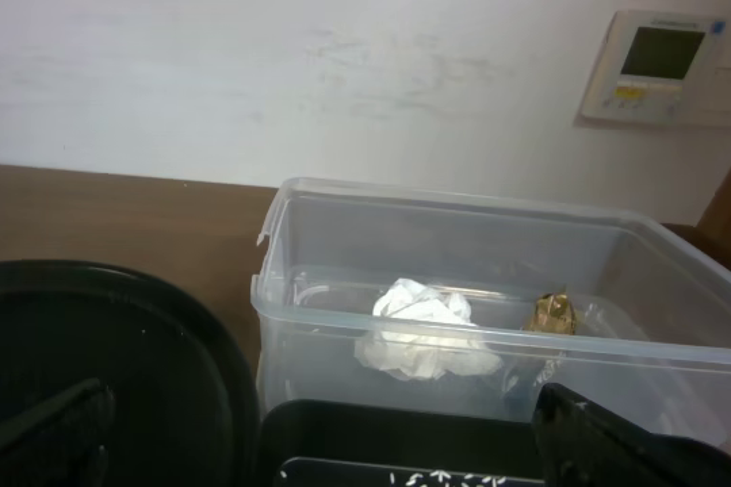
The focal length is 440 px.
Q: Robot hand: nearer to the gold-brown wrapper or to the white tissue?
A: white tissue
